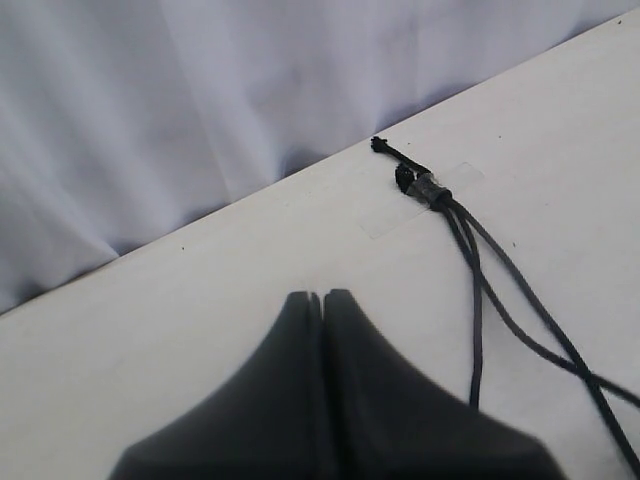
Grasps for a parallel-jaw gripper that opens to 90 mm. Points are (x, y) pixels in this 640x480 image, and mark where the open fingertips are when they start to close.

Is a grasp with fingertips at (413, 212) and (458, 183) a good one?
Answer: Yes

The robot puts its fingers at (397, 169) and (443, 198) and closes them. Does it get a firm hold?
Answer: No

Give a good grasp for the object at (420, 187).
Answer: [[402, 196], [439, 170]]

